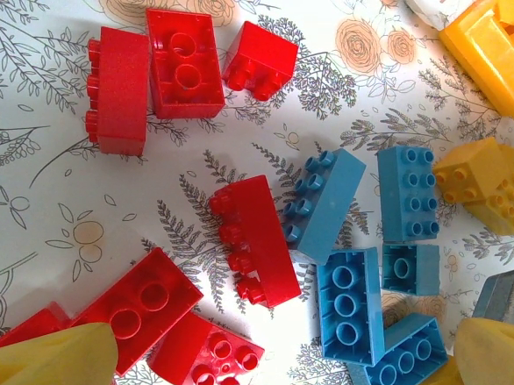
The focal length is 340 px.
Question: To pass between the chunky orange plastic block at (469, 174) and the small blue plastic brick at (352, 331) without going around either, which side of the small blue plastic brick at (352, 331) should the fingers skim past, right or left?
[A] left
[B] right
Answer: B

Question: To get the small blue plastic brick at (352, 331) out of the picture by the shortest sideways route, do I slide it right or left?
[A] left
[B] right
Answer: B

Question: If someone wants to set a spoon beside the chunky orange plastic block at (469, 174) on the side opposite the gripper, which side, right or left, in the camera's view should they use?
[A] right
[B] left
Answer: A

